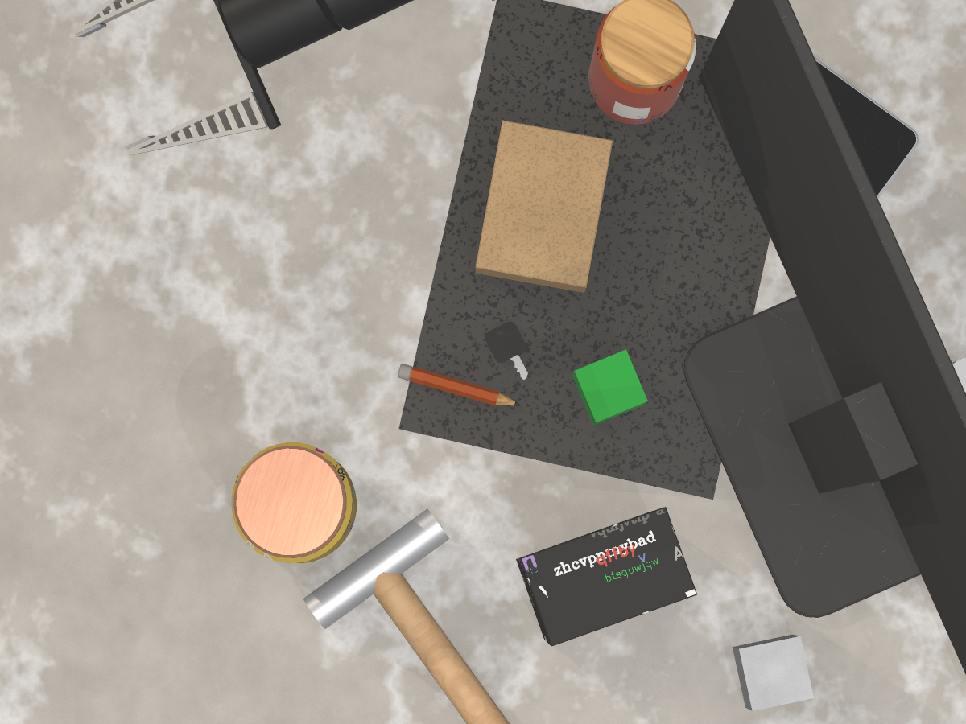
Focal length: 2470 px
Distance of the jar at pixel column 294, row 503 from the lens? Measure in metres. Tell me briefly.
1.7 m or so.
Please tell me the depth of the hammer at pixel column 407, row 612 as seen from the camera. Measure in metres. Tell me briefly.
1.8 m or so.
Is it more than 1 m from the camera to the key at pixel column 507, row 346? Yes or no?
yes
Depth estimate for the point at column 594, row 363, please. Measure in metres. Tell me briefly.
Maybe 1.8 m.
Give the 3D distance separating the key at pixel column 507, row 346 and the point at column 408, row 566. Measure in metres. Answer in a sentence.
It comes to 0.2 m.
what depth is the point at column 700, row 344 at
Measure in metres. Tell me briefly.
1.8 m, roughly.
